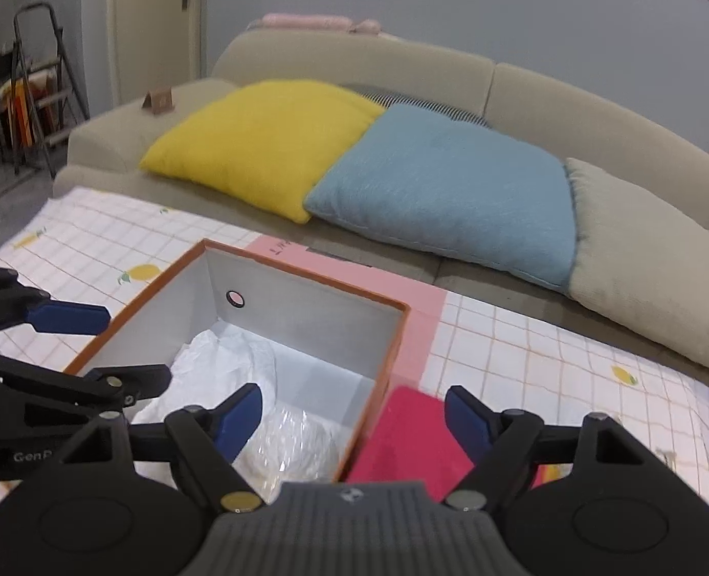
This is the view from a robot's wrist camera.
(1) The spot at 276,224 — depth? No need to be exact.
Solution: 61 centimetres.
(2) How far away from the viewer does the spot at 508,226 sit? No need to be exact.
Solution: 51 centimetres.
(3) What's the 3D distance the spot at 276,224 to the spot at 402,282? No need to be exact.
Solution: 23 centimetres.
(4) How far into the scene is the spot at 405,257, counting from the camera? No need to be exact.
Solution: 59 centimetres.
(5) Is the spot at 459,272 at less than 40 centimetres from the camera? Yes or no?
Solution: No.
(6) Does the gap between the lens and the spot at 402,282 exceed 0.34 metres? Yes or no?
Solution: Yes.
